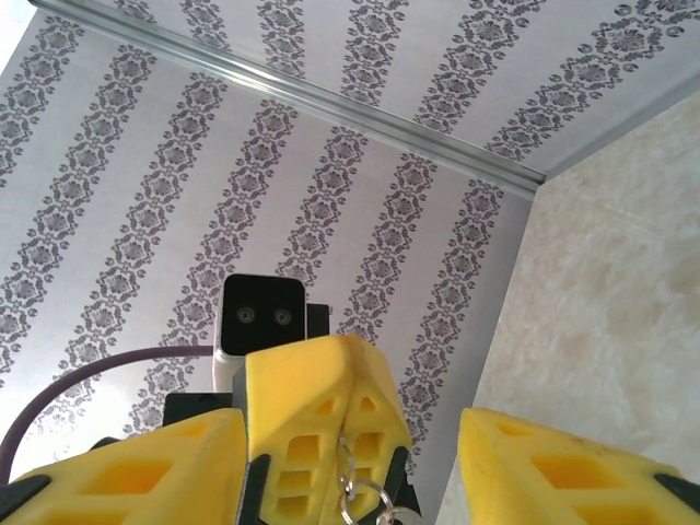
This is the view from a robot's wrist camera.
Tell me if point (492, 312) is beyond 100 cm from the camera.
Nope
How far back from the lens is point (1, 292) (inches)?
27.4 in
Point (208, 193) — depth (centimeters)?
74.3 cm
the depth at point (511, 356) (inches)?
23.9 in
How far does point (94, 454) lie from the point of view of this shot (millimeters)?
71 mm
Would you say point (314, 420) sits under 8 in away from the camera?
Yep
